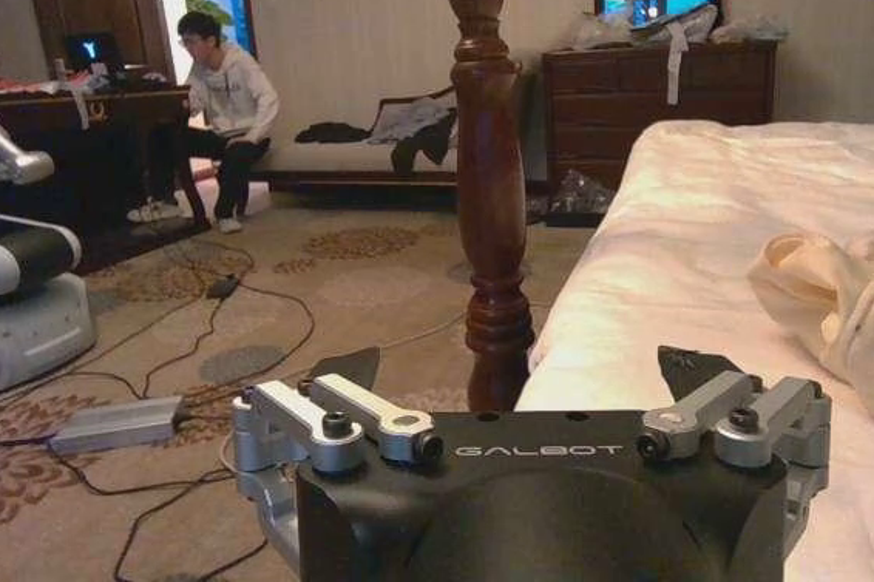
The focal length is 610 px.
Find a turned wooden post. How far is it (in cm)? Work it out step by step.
Position in the image: (484, 135)
Edge pixels: (459, 127), (518, 123)
Size in pixels = √((518 - 459)² + (127 - 123)²) = 59 px
True size ≈ 8.4 cm
Depth = focal length × true size / size in pixels = 610 × 8.4 / 59 = 86.8 cm
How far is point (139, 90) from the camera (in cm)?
304.9
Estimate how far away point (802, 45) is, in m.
3.409
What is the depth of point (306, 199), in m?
4.208
